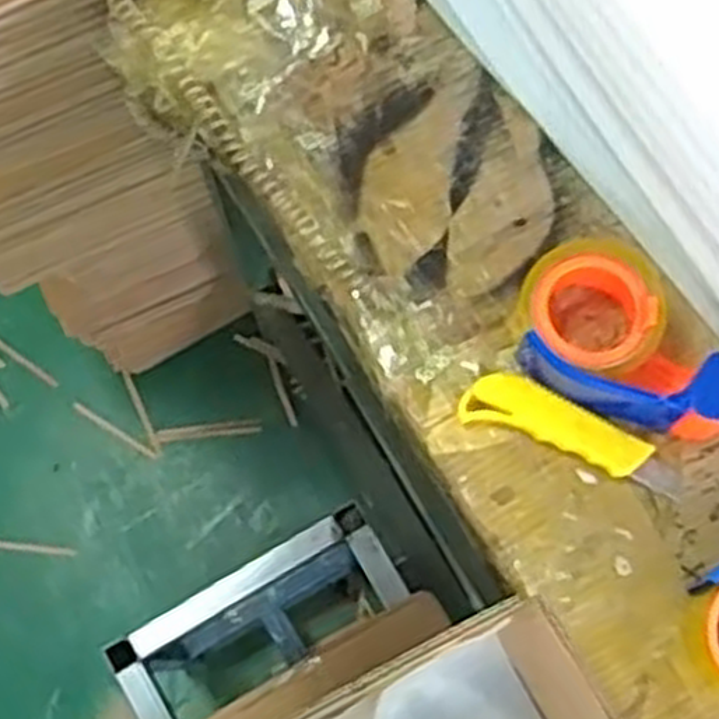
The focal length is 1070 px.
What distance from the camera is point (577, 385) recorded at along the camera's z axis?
0.70 metres

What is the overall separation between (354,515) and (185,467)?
45.2 centimetres

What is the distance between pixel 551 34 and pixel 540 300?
0.611 ft

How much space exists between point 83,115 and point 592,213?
48.9 cm

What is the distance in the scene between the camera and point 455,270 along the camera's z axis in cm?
74.7

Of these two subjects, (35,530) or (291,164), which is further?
(35,530)

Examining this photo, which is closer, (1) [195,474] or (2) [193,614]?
(2) [193,614]

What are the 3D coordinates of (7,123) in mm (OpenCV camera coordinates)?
(-306, -205, 952)

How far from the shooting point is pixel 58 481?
1.49 metres

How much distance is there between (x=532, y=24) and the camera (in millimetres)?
749

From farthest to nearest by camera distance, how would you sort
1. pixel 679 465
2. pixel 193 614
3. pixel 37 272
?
pixel 37 272
pixel 193 614
pixel 679 465

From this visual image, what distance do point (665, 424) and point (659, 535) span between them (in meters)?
0.07

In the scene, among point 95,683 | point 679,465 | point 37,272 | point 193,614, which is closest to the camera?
point 679,465

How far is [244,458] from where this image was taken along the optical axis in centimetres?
149.3

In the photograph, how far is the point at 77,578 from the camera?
1459mm

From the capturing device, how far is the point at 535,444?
71.1cm

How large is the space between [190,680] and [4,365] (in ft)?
1.72

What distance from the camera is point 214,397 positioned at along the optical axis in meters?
1.52

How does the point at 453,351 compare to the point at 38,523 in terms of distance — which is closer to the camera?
the point at 453,351

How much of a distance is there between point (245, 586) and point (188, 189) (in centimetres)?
43.0

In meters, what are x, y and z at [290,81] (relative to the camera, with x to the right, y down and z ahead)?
(-0.049, -0.196, 0.768)

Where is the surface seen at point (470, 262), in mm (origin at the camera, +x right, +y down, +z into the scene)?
(78, -68, 750)

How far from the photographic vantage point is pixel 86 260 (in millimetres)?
1243
